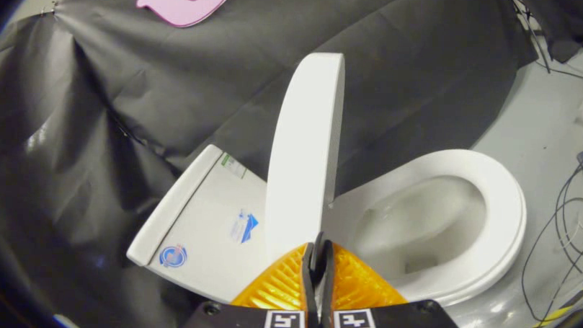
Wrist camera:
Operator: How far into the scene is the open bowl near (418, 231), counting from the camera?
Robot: 42.9 centimeters
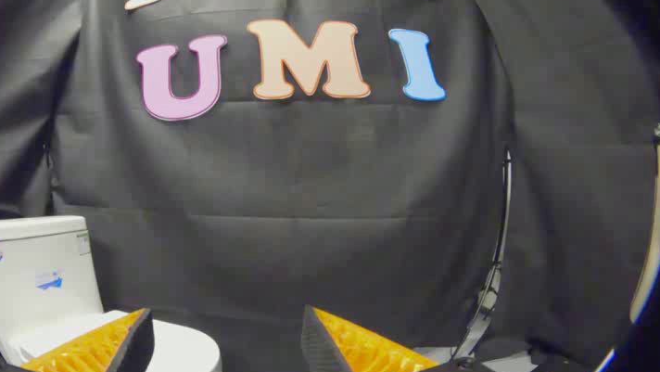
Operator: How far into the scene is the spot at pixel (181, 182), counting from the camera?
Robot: 80.4 centimeters
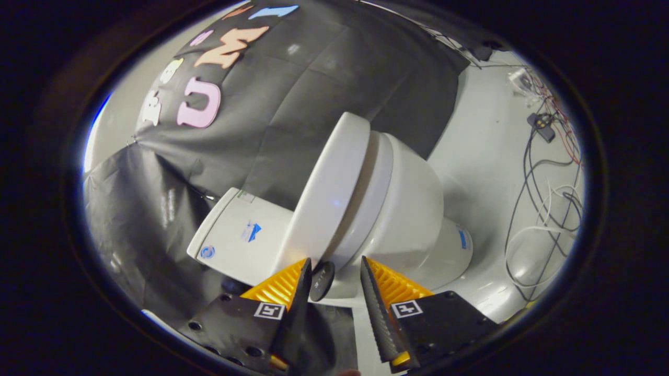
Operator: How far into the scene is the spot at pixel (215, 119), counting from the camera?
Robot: 58.3 centimeters
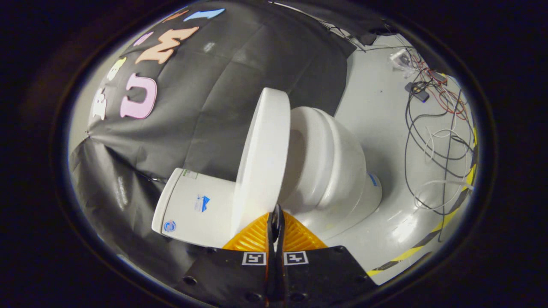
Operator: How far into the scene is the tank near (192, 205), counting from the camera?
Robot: 39.1 centimeters
